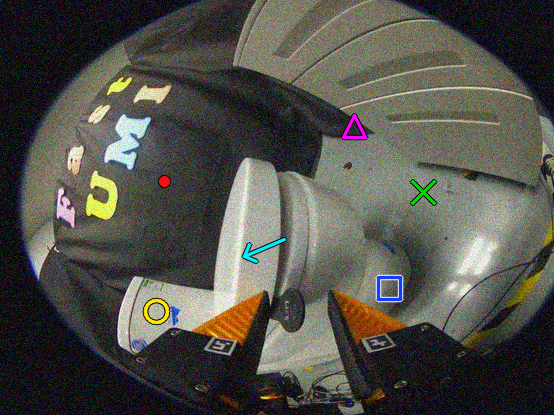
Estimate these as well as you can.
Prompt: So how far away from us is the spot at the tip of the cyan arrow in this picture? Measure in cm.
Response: around 14.1 centimetres

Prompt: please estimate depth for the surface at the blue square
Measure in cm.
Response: around 29.0 centimetres

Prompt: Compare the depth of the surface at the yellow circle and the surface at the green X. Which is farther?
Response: the surface at the green X

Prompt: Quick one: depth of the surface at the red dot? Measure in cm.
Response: around 90.9 centimetres

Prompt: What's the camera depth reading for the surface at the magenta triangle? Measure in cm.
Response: around 72.7 centimetres

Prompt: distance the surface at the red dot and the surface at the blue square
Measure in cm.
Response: around 110.6 centimetres

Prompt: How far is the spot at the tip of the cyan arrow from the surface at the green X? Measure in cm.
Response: around 47.4 centimetres

